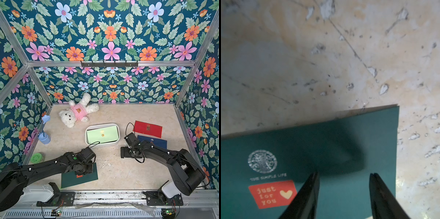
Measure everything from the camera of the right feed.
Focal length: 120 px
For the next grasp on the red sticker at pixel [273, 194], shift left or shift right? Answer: left
